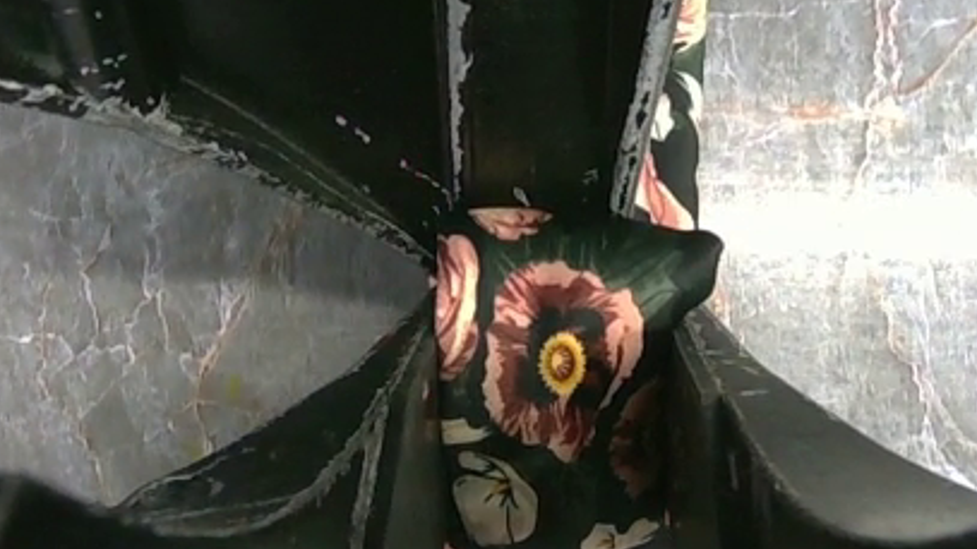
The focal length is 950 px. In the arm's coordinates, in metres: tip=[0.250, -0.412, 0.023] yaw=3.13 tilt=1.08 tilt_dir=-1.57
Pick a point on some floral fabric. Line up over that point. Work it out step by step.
Floral fabric: at (553, 312)
Going straight down, the gripper lands at: (560, 313)
Offset right in the picture ≈ 0.001 m
Offset up in the picture ≈ -0.002 m
Picture right, in the arm's axes = (cos(yaw), sin(yaw)) = (cos(3.13), sin(3.13)) = (-1.000, 0.012)
Picture up, in the arm's axes = (-sin(yaw), cos(yaw)) = (-0.012, -1.000)
Move = offset right × picture right + offset up × picture up = 0.001 × (-1.000, 0.012) + (-0.002) × (-0.012, -1.000) = (-0.001, 0.002) m
New position = tip + move = (0.250, -0.412) + (-0.001, 0.002) = (0.249, -0.410) m
Distance to move = √((-0.001)² + 0.002²) = 0.002 m
Lined up already (within 0.02 m)? 0.002 < 0.02, so yes
